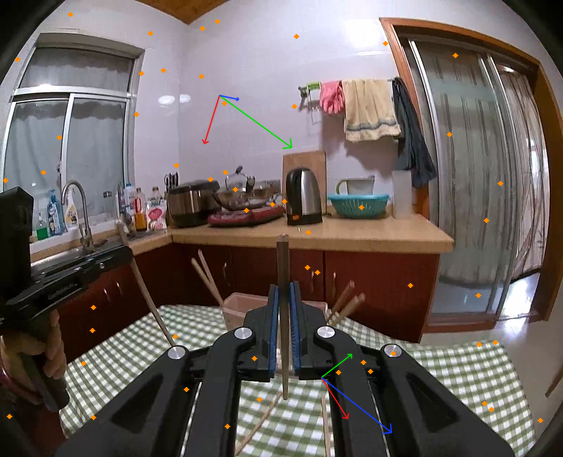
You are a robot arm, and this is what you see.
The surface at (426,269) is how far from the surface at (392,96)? The distance of the surface at (392,96) from the surface at (426,269) is about 895 mm.
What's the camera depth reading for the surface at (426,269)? The picture puts the surface at (426,269) at a depth of 551 mm.
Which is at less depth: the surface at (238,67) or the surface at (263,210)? Between the surface at (238,67) and the surface at (263,210), the one that comes first in depth is the surface at (263,210).
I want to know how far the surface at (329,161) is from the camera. The depth at the surface at (329,161) is 1140 mm.
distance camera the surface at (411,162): The z-distance from the camera to the surface at (411,162) is 879 mm.
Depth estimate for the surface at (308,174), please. The surface at (308,174) sits 830 mm from the camera.
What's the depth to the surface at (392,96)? In this image, the depth of the surface at (392,96) is roughly 846 mm.
